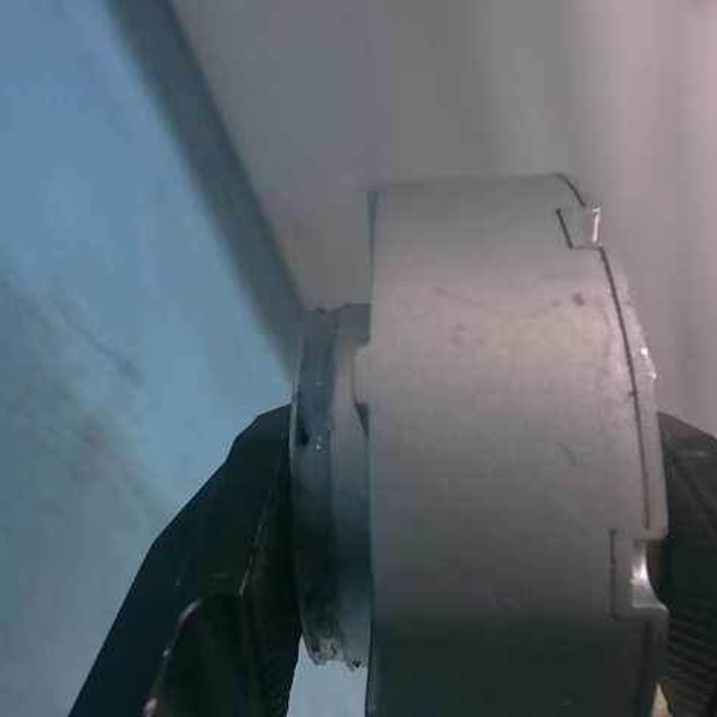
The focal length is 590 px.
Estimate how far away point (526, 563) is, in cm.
6.3
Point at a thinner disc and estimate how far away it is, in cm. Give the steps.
Pixel: (320, 510)
Edges: (329, 308), (331, 659)
Size in the image = sqrt((331 - 329)**2 + (659 - 308)**2) = 351 px
True size ~ 4.7 cm
Depth = focal length * true size / size in the image = 590 * 4.7 / 351 = 7.9 cm
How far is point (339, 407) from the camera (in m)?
0.07
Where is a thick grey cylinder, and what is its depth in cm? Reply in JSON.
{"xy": [508, 447], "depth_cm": 6.5}
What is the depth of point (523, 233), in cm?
8.2
